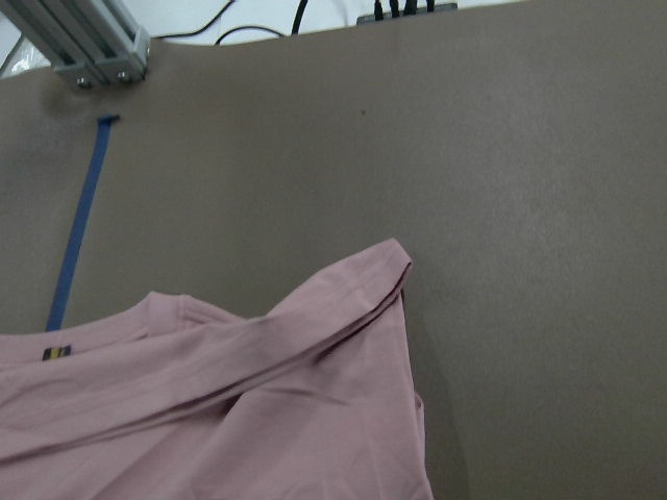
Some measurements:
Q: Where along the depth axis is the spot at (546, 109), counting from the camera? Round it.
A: Roughly 28 centimetres.
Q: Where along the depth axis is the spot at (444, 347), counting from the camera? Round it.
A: Roughly 24 centimetres.
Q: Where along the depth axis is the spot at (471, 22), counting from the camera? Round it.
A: Roughly 32 centimetres.
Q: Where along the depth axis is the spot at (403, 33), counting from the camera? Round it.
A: Roughly 33 centimetres.
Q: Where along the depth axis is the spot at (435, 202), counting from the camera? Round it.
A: Roughly 27 centimetres.
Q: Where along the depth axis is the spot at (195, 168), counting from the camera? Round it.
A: Roughly 31 centimetres.
